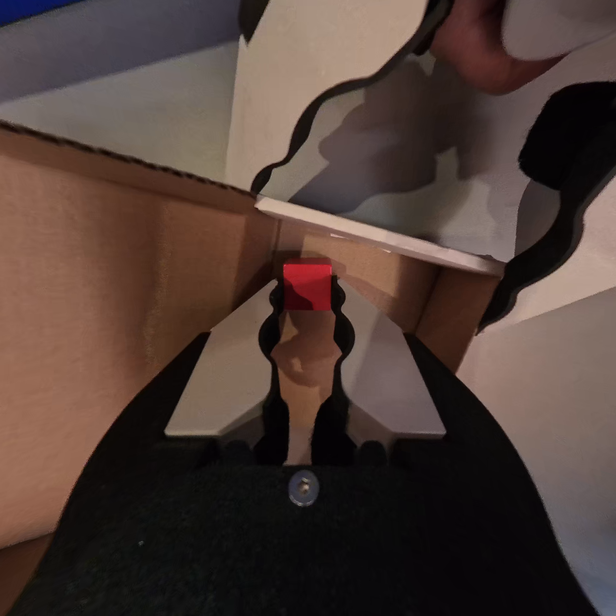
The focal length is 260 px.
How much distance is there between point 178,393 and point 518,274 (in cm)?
11.7

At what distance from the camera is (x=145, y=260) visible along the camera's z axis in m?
0.083

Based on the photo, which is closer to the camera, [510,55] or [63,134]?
[510,55]

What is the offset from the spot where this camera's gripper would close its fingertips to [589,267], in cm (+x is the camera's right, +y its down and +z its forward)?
(8.2, 0.3, -7.7)

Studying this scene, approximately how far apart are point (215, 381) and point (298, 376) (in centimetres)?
11.0

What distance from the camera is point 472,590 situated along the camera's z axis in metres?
0.038

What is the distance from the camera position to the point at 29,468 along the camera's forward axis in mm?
89

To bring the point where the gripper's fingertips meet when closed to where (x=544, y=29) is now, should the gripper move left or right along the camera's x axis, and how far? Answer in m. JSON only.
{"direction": "right", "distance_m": 0.056}

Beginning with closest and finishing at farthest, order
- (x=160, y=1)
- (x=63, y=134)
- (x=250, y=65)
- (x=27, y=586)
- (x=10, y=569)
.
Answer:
(x=27, y=586)
(x=250, y=65)
(x=10, y=569)
(x=160, y=1)
(x=63, y=134)

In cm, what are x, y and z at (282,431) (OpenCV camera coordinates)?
(-1.9, 9.3, 19.4)

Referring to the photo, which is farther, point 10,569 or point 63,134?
point 63,134

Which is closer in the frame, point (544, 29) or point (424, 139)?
point (544, 29)

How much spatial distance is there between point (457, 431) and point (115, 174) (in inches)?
4.06

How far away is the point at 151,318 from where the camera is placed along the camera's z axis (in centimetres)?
9.3

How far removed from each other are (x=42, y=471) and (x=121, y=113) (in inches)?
6.82

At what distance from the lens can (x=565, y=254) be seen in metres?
0.075

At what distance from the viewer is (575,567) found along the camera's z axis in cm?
21.4

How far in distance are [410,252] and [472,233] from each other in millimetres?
66

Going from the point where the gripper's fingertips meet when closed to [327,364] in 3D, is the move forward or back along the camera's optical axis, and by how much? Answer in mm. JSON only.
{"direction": "forward", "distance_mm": 24}

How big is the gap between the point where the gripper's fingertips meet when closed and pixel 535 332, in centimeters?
14.4

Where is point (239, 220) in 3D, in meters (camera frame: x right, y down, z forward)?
(-0.026, -0.033, 0.098)

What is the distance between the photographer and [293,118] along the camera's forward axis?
0.224 feet

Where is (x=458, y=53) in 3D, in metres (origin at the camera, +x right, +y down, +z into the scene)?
(0.046, -0.078, 0.079)

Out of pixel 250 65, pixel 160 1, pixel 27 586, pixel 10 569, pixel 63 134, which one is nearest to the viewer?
pixel 27 586

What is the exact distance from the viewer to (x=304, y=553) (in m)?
0.042

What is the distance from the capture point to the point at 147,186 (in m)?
0.071

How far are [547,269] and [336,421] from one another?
153 millimetres
